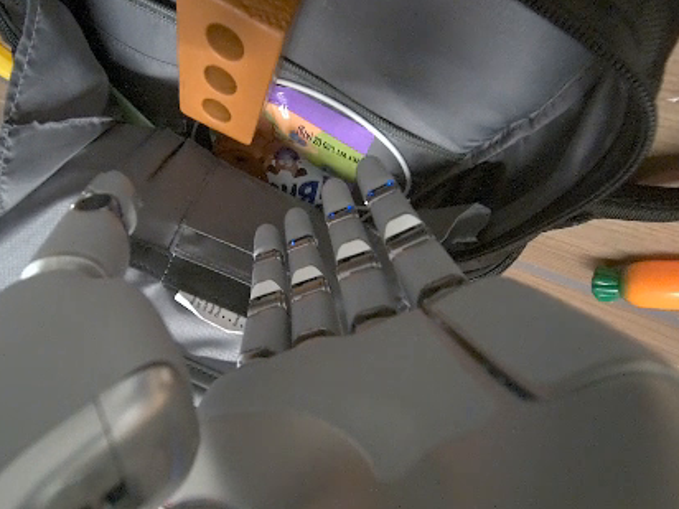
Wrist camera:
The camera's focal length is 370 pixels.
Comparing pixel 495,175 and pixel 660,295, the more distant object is pixel 660,295.
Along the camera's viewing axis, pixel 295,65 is 228mm out.
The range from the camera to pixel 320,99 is 244mm.
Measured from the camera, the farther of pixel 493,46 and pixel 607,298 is pixel 607,298.
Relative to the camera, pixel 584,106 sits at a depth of 170mm.
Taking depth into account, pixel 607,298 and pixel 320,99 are 312mm apart.
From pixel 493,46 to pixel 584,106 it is 41mm.
